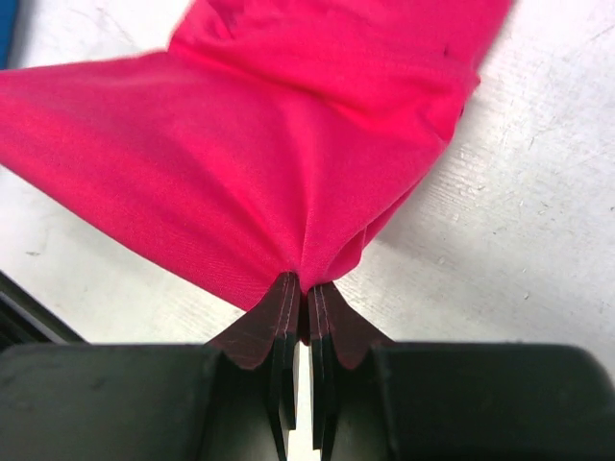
closest to cam between the spot at <505, 55> and the spot at <161, 13>?
the spot at <505, 55>
Which one is less deep in the scene, the spot at <443, 200> or the spot at <32, 443>?
That would be the spot at <32, 443>.
Determine whether the spot at <295, 26> is positioned farther from the camera than the spot at <214, 254>.
yes
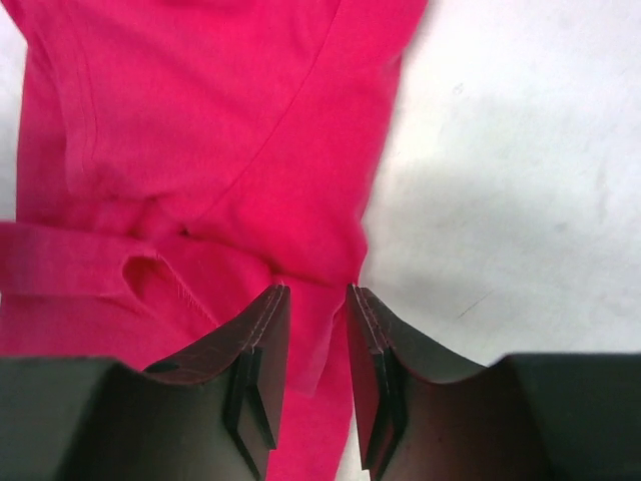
closest to cam between the spot at <82, 316> and the spot at <336, 166>?
the spot at <336, 166>
Which one is less deep in the scene, the spot at <265, 330> or the spot at <475, 204>?
That would be the spot at <265, 330>.
Determine whether the spot at <34, 86> is positioned farther from the camera than the spot at <417, 83>.
yes
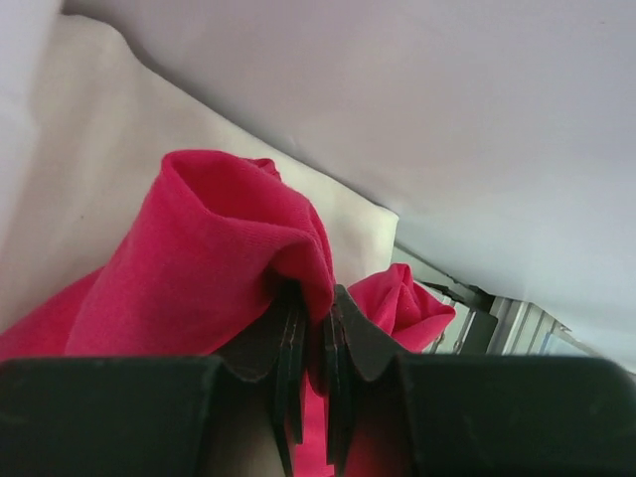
closest to cam between the spot at <398, 232> and the spot at <140, 158>?
the spot at <140, 158>
Which one is less deep in the scene, the spot at <562, 146> or the spot at <340, 213>?
That would be the spot at <562, 146>.
Determine whether the spot at <594, 238> is positioned farther from the camera than the spot at <460, 255>.
no
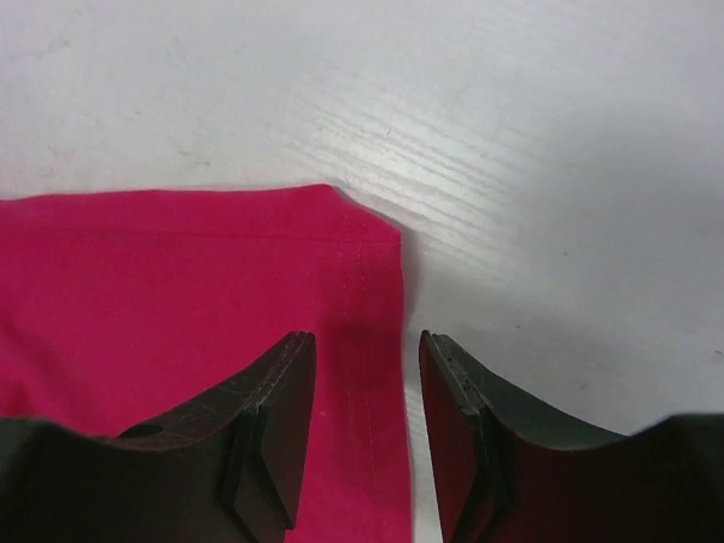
Which one is less deep in the scene, the spot at <200, 427> or the spot at <142, 263>?
That would be the spot at <200, 427>.
Determine whether the spot at <430, 398> is positioned farther from the camera than the spot at <375, 282>.
no
